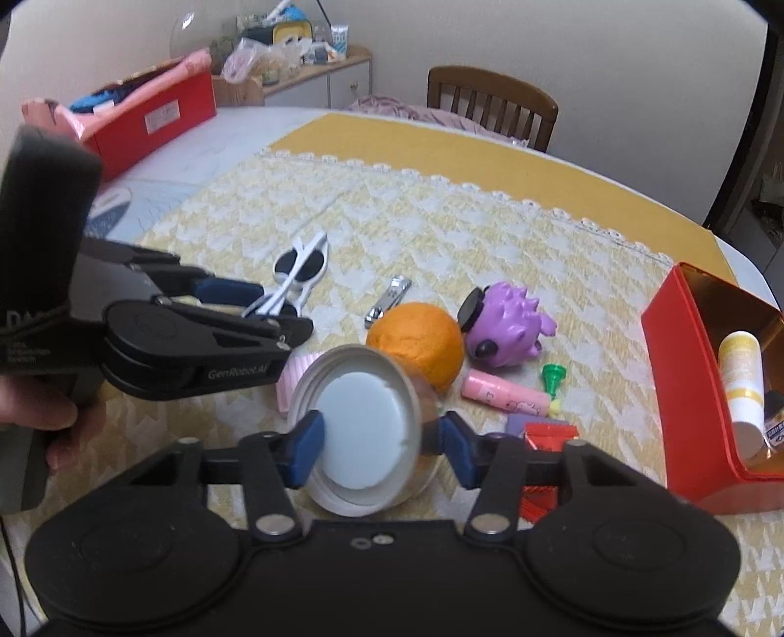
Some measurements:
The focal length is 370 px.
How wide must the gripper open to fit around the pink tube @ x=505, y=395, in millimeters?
18 millimeters.
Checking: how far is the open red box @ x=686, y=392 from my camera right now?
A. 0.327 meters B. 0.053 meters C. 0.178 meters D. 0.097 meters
C. 0.178 meters
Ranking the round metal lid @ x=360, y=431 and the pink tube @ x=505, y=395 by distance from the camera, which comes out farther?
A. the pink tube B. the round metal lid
A. the pink tube
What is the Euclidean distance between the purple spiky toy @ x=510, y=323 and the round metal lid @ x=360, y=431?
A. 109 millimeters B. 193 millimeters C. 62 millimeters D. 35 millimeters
A. 109 millimeters
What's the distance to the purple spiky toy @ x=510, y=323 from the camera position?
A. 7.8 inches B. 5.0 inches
A. 7.8 inches
